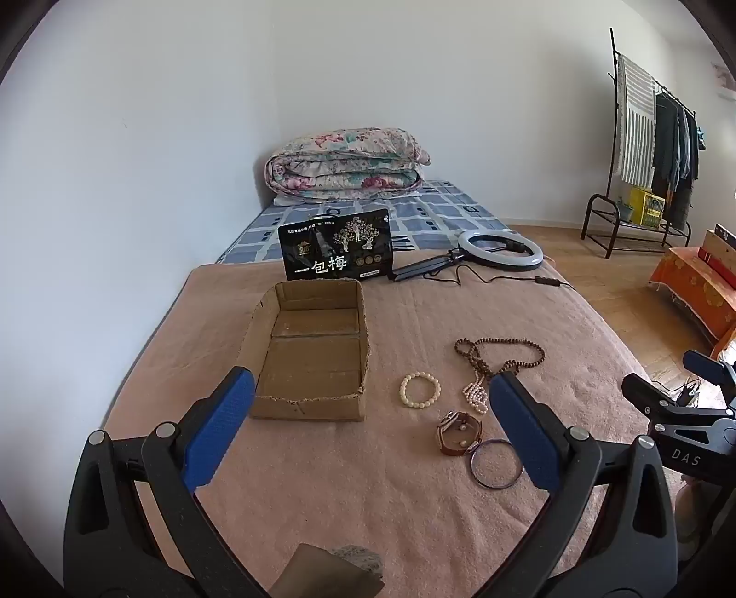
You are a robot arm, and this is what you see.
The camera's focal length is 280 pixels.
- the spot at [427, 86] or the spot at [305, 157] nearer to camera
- The spot at [305, 157].
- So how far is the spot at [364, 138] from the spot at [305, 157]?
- 26.7 centimetres.
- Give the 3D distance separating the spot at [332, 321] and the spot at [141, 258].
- 43.7 centimetres.
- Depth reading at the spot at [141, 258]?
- 45.6 centimetres.
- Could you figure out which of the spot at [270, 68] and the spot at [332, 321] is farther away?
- The spot at [270, 68].
